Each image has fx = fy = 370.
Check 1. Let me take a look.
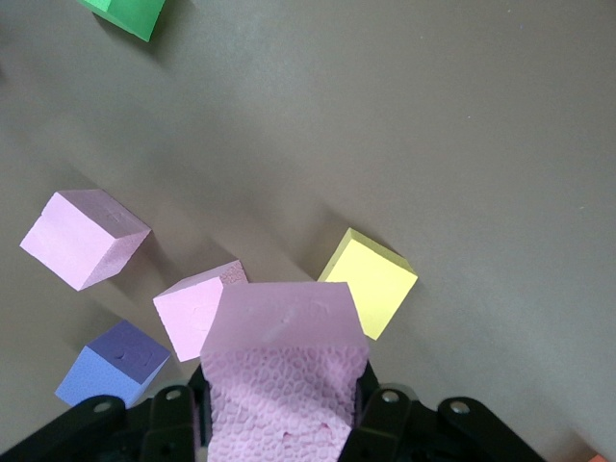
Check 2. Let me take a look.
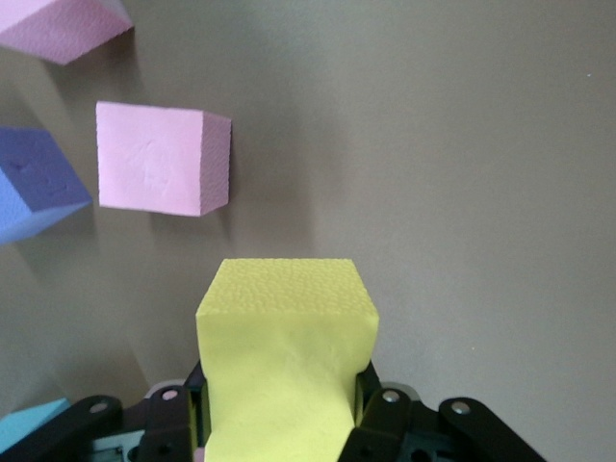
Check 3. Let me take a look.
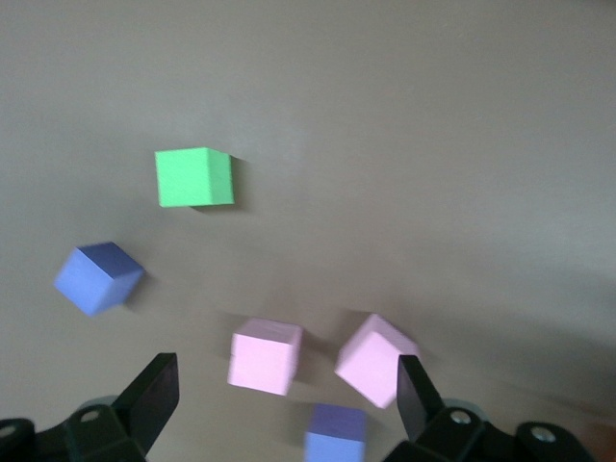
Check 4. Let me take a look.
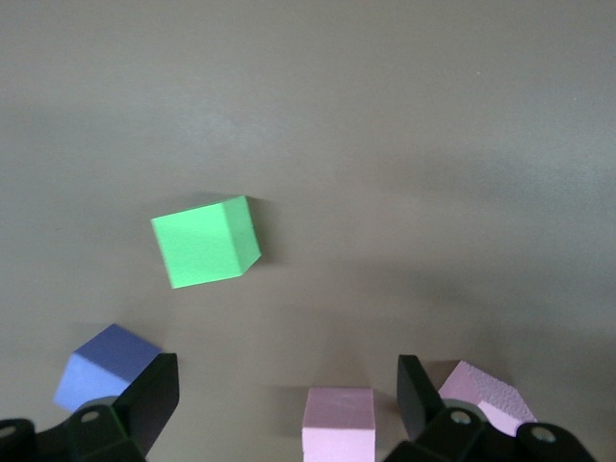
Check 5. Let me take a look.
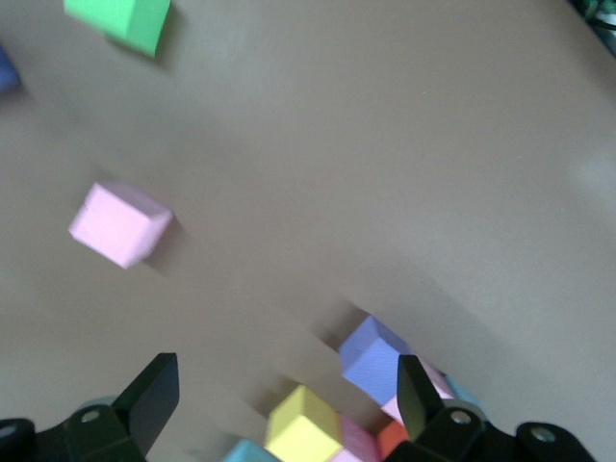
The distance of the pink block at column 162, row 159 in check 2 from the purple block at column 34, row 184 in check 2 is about ten centimetres.
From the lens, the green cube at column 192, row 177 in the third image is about forty centimetres away.
